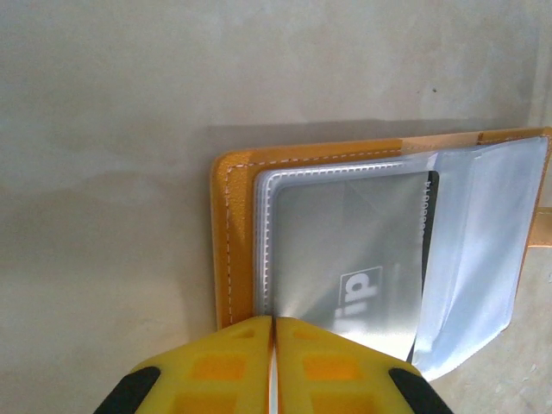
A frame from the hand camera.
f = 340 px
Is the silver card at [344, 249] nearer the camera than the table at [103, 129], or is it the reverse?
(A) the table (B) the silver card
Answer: A
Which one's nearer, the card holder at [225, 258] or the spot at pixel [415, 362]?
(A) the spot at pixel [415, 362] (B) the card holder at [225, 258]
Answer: B
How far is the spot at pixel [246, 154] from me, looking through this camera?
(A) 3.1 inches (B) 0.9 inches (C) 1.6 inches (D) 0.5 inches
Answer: A
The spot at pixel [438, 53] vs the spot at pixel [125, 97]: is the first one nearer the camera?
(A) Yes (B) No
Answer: B
